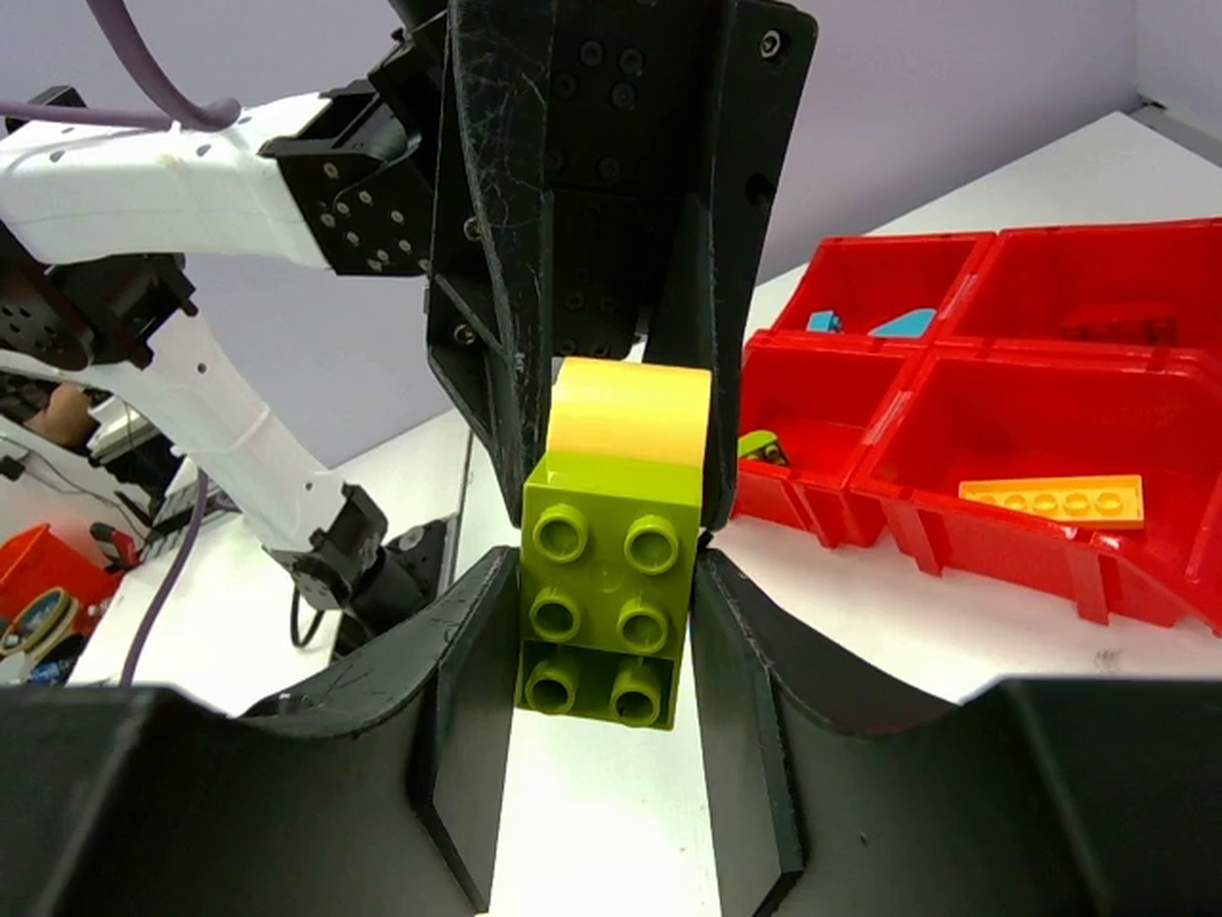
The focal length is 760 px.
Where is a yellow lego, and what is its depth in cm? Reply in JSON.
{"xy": [1110, 501], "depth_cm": 42.3}
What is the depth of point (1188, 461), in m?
0.408
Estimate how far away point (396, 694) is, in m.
0.078
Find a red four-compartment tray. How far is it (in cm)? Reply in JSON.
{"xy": [1066, 358], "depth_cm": 41.9}
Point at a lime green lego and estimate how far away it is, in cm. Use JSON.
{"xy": [608, 524], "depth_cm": 13.3}
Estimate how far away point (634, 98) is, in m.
0.179
